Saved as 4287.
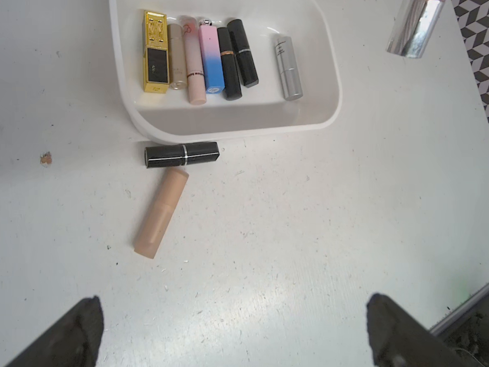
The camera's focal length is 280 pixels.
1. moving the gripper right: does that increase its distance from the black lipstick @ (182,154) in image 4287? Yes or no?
Yes
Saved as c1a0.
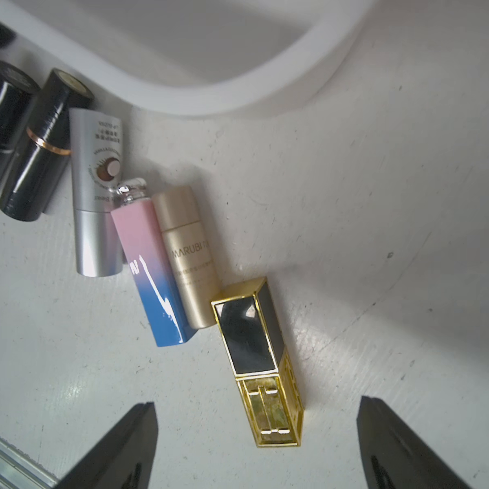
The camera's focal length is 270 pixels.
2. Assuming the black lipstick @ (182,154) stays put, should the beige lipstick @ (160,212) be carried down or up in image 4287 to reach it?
Up
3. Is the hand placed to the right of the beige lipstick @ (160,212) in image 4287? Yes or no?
Yes
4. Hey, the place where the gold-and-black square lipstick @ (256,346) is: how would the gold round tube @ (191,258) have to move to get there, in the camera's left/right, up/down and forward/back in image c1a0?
Right 3.1cm / down 3.9cm / back 0.5cm
